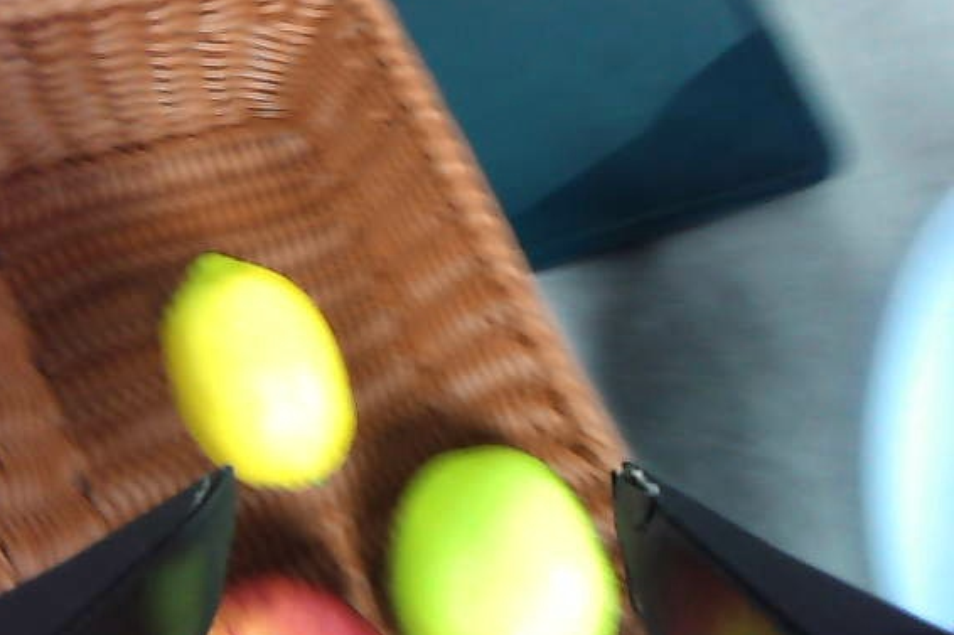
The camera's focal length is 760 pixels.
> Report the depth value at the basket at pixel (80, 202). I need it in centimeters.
28.8 cm
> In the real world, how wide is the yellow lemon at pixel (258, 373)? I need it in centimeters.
5.5 cm
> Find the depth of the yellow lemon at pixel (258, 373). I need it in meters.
0.236 m
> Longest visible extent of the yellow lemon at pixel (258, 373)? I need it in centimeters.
8.1 cm
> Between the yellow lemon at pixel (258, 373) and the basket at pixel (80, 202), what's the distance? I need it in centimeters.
11.2 cm
